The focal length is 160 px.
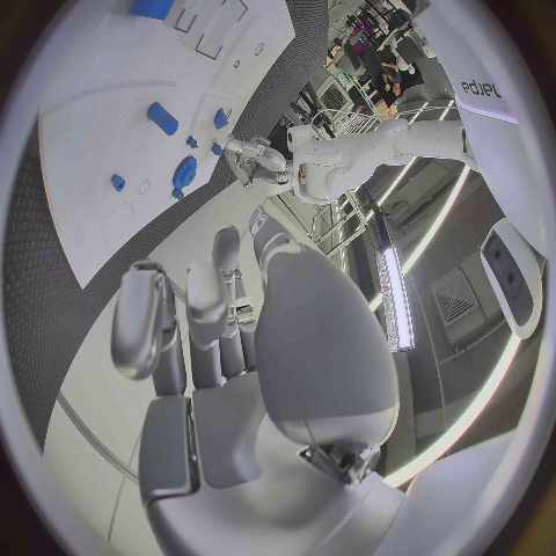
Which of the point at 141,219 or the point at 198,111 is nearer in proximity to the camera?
the point at 198,111

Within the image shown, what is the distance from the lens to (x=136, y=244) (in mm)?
259

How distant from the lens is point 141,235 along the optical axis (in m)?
0.264

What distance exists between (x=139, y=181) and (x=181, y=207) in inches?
8.76

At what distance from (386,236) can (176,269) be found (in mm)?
1237

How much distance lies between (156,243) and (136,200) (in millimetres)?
193

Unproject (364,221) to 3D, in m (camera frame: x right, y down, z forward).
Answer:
(0.824, -0.406, 1.227)

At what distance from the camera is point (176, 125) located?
0.380ft

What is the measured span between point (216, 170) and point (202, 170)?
0.328ft

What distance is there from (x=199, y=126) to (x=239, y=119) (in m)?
0.163

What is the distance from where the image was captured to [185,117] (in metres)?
0.166

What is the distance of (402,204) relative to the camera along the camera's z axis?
7.926 feet

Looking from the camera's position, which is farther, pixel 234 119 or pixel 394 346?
pixel 394 346

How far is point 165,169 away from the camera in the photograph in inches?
8.21

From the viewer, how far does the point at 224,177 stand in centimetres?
53.8

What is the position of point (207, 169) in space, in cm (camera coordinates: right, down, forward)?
(-17.4, -23.7, 36.7)

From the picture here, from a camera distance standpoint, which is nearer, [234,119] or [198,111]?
[198,111]

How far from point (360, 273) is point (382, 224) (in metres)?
2.302

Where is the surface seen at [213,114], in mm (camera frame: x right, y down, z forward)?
(-102, -231, 205)

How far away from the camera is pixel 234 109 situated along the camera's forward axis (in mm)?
246

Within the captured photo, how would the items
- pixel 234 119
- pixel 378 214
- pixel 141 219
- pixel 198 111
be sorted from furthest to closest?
pixel 378 214
pixel 234 119
pixel 141 219
pixel 198 111

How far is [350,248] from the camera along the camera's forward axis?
110.62 inches

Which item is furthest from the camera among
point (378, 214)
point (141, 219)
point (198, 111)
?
point (378, 214)
